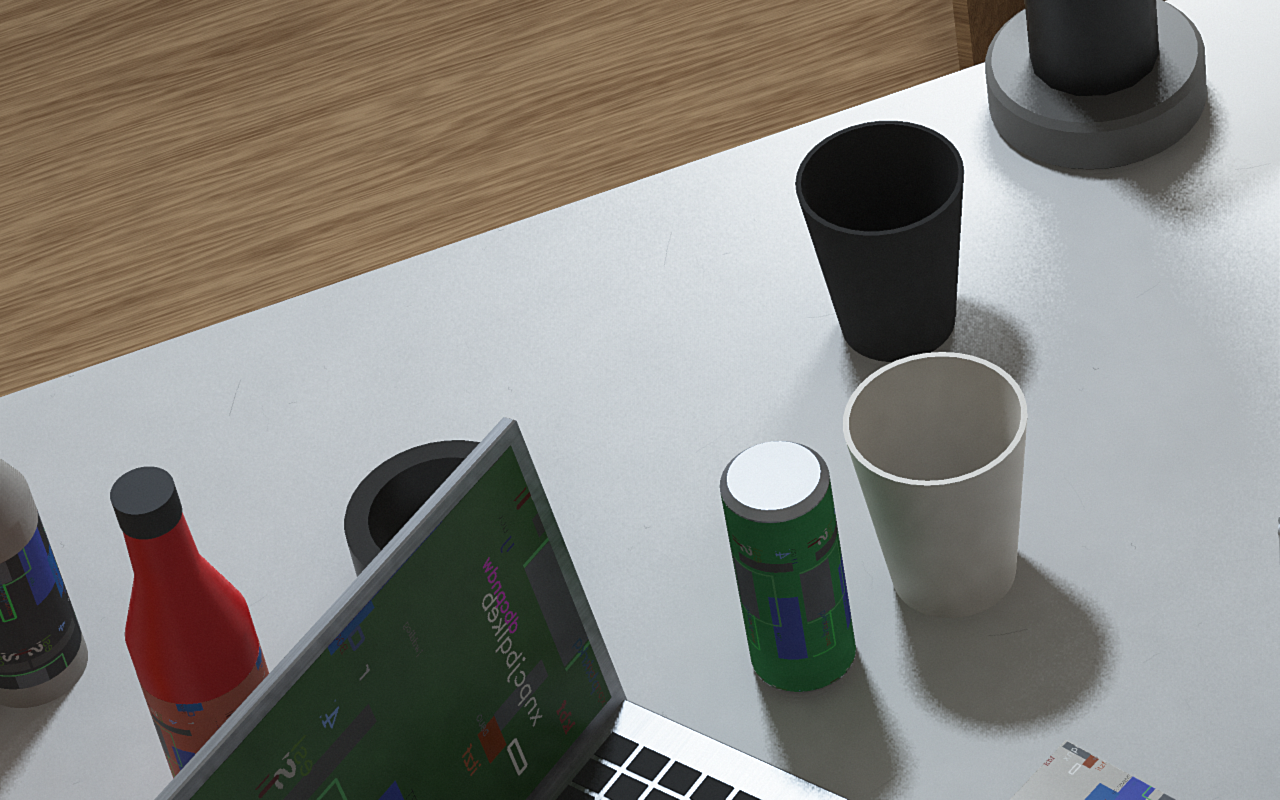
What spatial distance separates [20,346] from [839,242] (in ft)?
5.077

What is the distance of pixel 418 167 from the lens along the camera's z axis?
11.655ft

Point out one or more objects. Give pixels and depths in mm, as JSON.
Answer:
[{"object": "bottle", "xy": [181, 620], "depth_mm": 1839}, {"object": "can", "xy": [788, 565], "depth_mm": 1898}]

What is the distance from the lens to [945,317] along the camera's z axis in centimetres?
211.4

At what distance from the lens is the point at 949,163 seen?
208.5cm

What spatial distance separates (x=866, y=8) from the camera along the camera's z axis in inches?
142.54

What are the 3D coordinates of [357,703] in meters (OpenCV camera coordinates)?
(-0.129, 0.138, 1.805)

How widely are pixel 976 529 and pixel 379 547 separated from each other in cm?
32.2

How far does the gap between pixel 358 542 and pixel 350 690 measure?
0.227 m

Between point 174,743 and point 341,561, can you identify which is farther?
point 341,561

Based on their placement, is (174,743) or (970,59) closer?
(174,743)

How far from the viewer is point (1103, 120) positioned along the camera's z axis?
7.162 feet

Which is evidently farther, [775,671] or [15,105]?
[15,105]

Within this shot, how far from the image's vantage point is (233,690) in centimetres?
187.0

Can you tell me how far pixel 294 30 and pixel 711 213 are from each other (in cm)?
155.1

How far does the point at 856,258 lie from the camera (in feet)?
6.753

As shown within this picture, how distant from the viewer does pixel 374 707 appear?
181.5 cm

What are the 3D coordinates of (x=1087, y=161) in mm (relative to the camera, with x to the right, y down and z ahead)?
(249, -133, 2199)
